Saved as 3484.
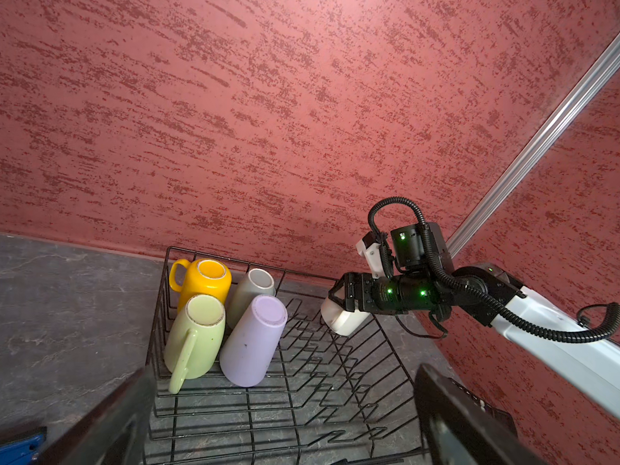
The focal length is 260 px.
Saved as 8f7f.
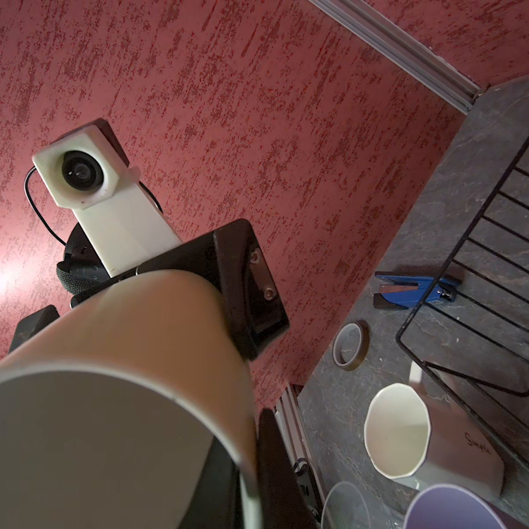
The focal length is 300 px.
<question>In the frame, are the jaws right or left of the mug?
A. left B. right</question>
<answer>A.</answer>
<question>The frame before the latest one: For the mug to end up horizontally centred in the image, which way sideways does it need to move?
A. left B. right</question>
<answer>B.</answer>
